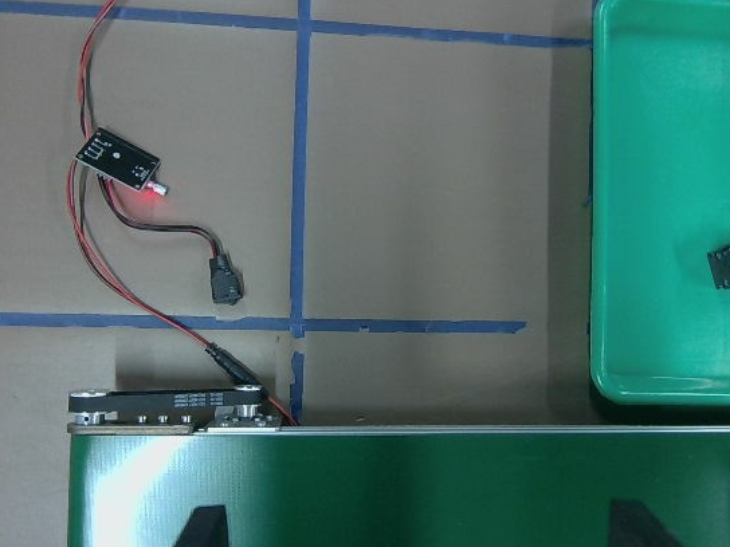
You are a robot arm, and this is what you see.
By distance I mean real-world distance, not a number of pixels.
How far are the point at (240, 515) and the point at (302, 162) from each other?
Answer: ~26.6 cm
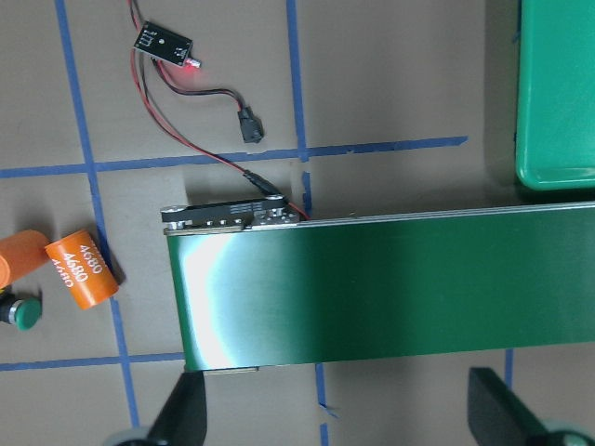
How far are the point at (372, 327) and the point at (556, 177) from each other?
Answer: ~26.3 cm
